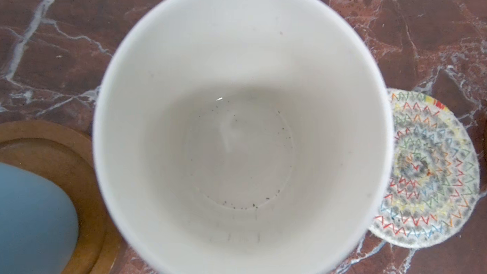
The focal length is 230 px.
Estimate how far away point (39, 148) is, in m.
0.138
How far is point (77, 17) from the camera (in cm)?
16.0
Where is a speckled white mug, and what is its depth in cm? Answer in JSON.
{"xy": [243, 125], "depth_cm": 15.4}
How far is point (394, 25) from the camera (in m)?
0.188
